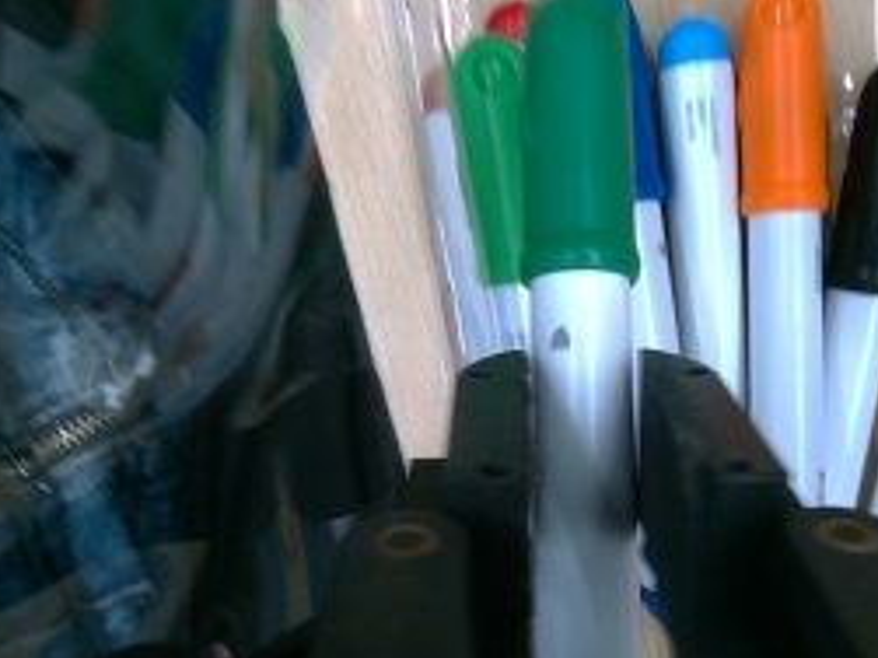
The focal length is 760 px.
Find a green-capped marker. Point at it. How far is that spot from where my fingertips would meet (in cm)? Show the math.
Where the fingertips would meet: pixel (576, 404), depth ≈ 11.2 cm
Green-capped marker: pixel (575, 120), depth ≈ 11.8 cm
Forward = object depth - fingertip depth = 11.8 - 11.2 = 0.6 cm
Right of the fingertips ≈ 0.0 cm
Down from the fingertips ≈ -4.4 cm
Total distance = √(forward² + right² + down²) = √(0.6² + 0.0² + (-4.4)²) = 4.4 cm
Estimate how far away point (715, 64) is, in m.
0.152
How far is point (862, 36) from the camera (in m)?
0.160
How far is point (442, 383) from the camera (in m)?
0.183
